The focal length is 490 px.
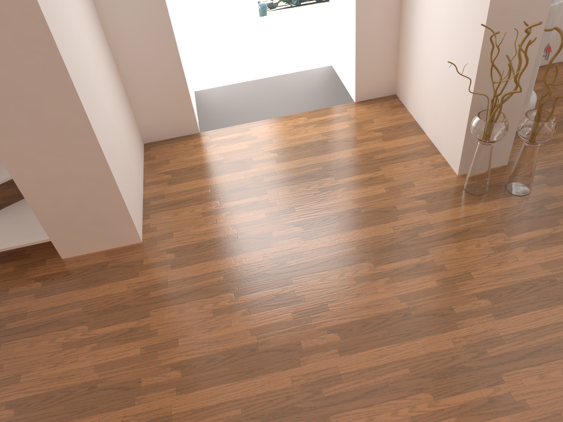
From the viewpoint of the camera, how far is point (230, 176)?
11.4ft

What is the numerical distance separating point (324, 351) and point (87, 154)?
5.24 ft

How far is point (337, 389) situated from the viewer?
224 cm

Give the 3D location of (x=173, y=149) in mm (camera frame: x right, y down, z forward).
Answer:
(-840, -477, 3791)

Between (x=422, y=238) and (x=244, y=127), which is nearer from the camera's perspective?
(x=422, y=238)

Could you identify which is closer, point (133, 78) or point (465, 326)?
point (465, 326)

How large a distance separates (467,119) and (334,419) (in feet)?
6.22

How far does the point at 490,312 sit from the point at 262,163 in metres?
1.83

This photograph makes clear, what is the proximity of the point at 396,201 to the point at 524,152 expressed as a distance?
79cm

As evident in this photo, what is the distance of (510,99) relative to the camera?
2901mm

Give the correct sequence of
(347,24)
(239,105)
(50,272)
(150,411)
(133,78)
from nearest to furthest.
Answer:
(150,411), (50,272), (133,78), (347,24), (239,105)

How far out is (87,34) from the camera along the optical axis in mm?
2807

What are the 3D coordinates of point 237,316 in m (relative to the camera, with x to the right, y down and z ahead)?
(-0.24, 0.56, 2.59)

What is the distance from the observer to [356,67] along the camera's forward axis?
3818 mm

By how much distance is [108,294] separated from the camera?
2.80 m

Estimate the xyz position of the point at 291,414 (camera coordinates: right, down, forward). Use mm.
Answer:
(45, 909, 2181)

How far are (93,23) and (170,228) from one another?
1.35 meters

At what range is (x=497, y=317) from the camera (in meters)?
2.43

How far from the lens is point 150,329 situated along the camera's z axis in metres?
2.59

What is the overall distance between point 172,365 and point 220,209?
1.13 m

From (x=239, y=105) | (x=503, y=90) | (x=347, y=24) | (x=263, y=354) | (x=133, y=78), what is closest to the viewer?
(x=263, y=354)

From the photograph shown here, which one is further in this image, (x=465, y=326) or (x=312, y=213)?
(x=312, y=213)

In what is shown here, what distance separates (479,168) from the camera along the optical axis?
295cm
